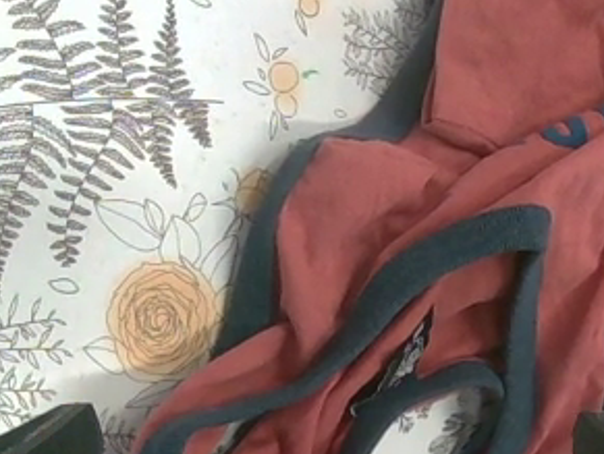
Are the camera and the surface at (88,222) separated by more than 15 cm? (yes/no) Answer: Yes.
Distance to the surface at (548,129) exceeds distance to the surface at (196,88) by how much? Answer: ~4.4 cm.
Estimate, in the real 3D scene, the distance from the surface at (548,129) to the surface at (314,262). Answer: ~11.8 cm.
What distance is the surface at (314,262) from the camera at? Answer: ~27.9 cm.
